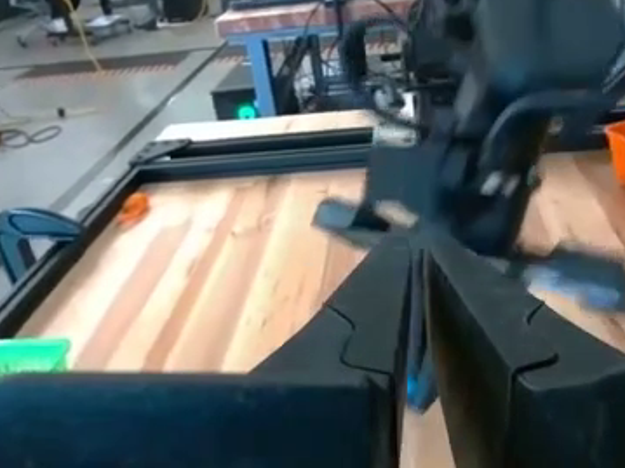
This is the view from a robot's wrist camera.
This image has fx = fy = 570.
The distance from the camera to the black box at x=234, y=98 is 84.5 inches.
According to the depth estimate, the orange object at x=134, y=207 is 24.0 inches from the camera.
